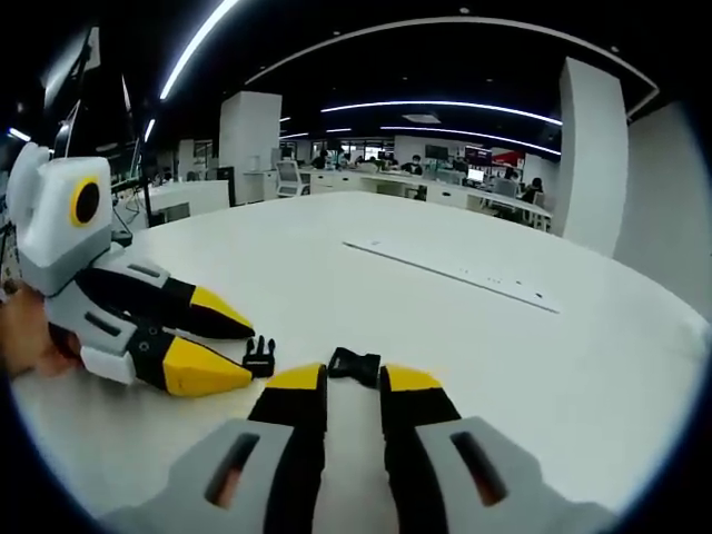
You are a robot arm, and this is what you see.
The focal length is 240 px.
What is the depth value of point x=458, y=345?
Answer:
0.152 m
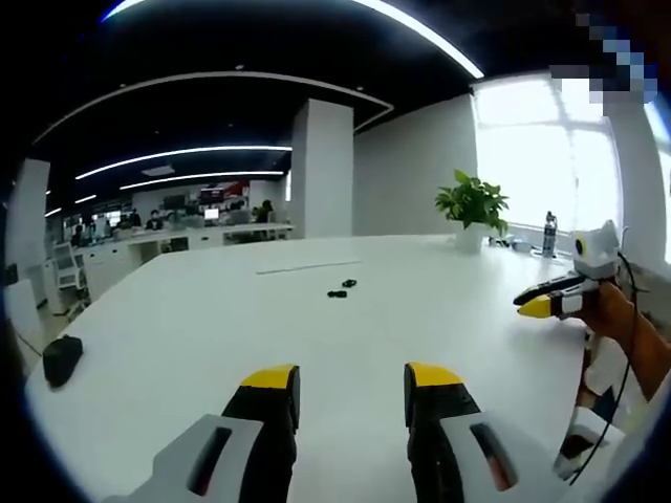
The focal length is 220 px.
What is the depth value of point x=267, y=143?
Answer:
4.289 m
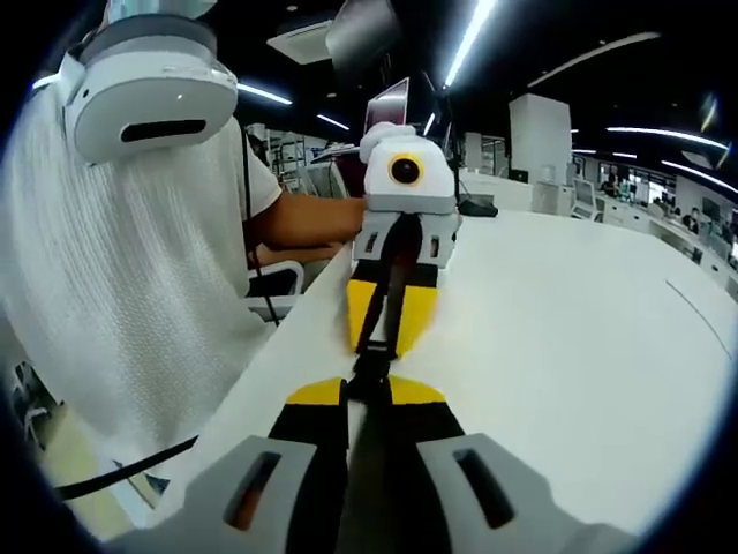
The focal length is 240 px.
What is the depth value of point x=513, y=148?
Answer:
3.852 m
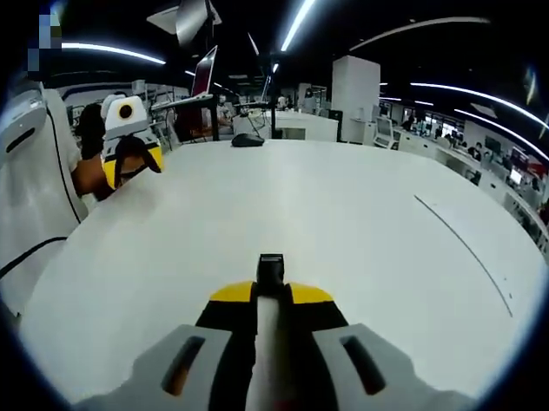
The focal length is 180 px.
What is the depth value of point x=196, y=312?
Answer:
0.106 m
